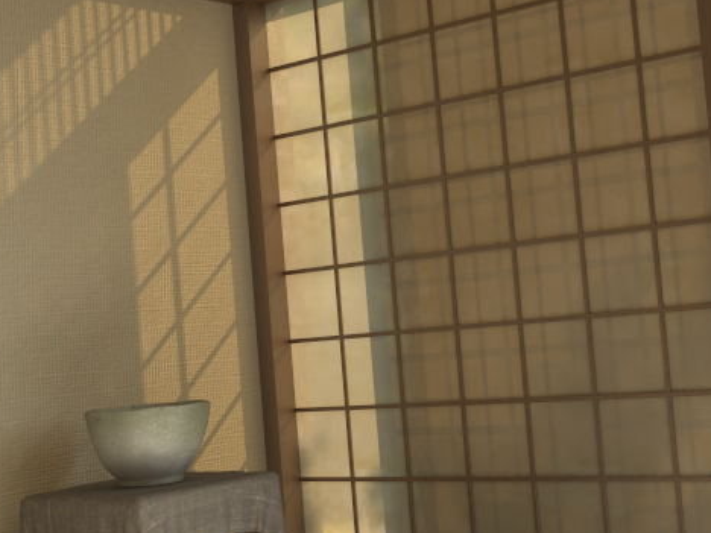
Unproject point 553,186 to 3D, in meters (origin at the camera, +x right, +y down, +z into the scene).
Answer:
(0.62, -0.25, 4.19)

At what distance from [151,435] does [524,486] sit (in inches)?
47.8

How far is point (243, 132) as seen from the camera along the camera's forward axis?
16.3 feet

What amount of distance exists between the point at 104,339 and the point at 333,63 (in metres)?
1.26

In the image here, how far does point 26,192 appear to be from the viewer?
4.25 meters

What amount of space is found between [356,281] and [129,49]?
1.10 m

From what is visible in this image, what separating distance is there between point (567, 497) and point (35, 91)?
2.09m

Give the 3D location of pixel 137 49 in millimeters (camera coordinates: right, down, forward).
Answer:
(-736, -738, 4638)

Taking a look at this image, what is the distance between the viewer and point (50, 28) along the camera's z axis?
4.38 metres

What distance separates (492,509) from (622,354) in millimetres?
712

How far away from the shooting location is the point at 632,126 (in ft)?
13.1

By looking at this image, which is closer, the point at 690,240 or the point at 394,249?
the point at 690,240

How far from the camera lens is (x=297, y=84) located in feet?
16.1

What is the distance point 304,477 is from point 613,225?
1563 mm

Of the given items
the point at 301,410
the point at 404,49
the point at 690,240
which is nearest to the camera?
the point at 690,240

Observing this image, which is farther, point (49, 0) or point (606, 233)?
point (49, 0)

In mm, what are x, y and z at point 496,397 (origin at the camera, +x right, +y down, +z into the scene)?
(456, 423, 4347)

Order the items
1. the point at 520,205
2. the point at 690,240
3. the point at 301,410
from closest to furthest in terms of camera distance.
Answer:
the point at 690,240 < the point at 520,205 < the point at 301,410

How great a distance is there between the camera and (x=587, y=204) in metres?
4.11

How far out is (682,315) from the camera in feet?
12.8

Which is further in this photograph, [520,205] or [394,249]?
[394,249]

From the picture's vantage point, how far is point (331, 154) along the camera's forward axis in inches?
189

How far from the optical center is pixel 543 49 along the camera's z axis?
4.21 metres
